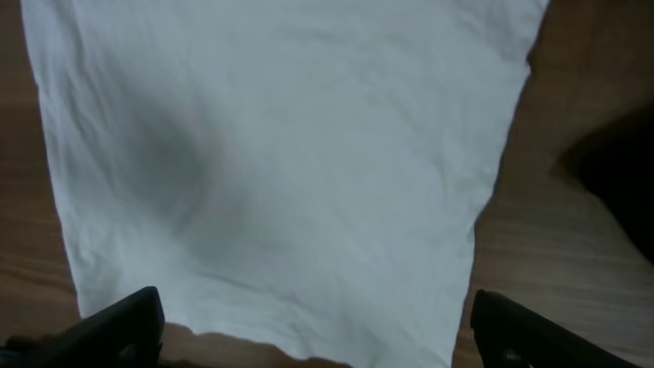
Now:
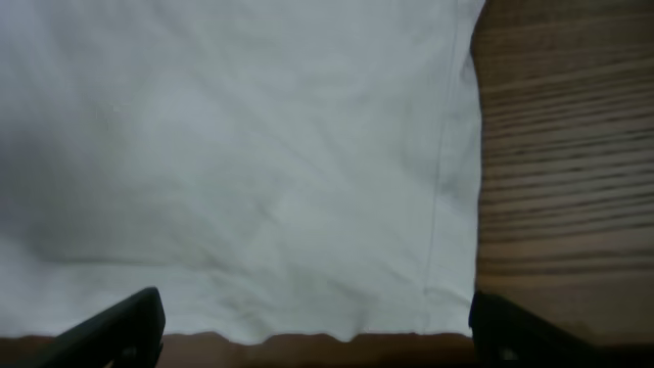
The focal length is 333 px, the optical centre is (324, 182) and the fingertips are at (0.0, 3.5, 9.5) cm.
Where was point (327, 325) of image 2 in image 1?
[351, 359]
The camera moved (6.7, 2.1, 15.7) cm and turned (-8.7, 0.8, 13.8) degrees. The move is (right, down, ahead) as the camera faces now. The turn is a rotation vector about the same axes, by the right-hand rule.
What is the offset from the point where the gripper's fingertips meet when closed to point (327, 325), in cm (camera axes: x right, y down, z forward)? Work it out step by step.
In image 1: (351, 359)
Lens distortion: small
Without the rotation = (351, 359) rotated by (8.7, -0.8, -13.8) degrees = (378, 289)
Shift in x = 378 - 327 = 51 px
Pixels from centre = 378 - 324 = 54 px
Depth = (focal length * move right - pixels from centre * move ahead) / shift = (333 * 6.7 - 54 * 15.7) / 51 = (2231.1 - 847.8) / 51 = 1383.3 / 51 = 27.1 cm
Right of the camera = (x - centre x) * depth / focal length = (327 - 324) * 27.1 / 333 = 0.2 cm
Down from the camera = (y - centre y) * depth / focal length = (325 - 182) * 27.1 / 333 = 11.6 cm
Offset = (right, down, depth) - fingertips = (0.2, 11.6, 27.1) - (0.0, 3.5, 9.5) = (0.2, 8.1, 17.6) cm
Between the fingers? no
